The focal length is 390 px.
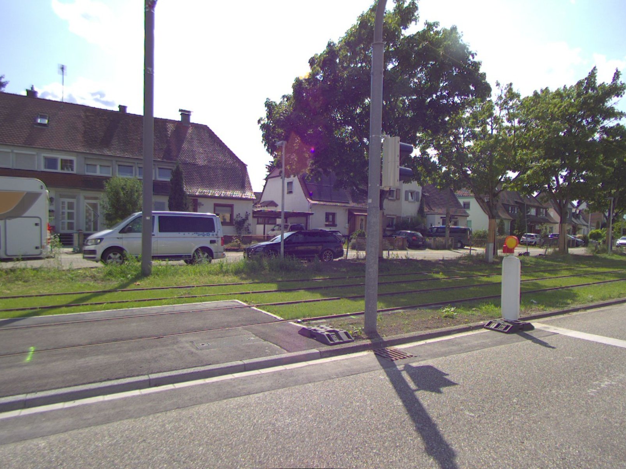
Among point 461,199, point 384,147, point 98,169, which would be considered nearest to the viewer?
point 384,147

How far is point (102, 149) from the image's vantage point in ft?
85.4

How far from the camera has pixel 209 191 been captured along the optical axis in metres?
28.0

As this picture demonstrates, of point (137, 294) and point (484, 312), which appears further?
point (137, 294)

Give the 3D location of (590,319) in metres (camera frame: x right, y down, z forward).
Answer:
(5.24, 1.54, 7.32)

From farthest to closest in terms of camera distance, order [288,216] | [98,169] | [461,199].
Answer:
[461,199], [288,216], [98,169]

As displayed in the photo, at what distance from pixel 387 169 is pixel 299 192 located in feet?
91.6

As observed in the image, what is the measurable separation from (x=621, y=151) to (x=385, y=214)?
753 inches

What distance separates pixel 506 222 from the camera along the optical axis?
177 ft

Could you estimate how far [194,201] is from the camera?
27.6 meters

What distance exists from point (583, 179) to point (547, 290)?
26739mm

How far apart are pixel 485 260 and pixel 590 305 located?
485 inches

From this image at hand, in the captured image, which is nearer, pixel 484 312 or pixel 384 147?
pixel 384 147

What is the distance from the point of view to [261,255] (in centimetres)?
1340

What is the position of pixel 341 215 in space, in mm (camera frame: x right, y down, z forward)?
(2603, -1637, 34978)

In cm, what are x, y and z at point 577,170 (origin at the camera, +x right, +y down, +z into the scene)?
(2020, -467, 2972)

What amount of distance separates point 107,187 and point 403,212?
27758 mm

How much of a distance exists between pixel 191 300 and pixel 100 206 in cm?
1996

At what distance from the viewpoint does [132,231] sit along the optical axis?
13.2 m

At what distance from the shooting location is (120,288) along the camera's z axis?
9238mm

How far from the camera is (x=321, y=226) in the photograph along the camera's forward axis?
33694 mm

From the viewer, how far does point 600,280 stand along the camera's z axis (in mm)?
13651

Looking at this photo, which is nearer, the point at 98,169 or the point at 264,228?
the point at 98,169
